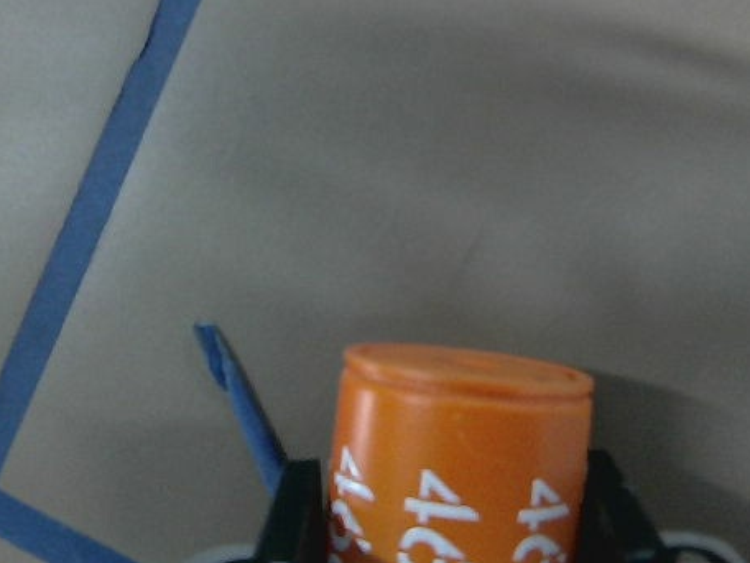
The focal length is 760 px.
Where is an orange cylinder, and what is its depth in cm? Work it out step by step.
Pixel: (461, 451)
Edges: (329, 478), (580, 489)
Size in pixels = √((580 − 329)² + (489 − 478)²) = 251 px
Real size ≈ 4.5 cm
Depth = focal length × real size / size in pixels = 760 × 4.5 / 251 = 13.6 cm
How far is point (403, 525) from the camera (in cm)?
12.7
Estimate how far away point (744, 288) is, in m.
0.159
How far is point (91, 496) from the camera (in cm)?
17.6
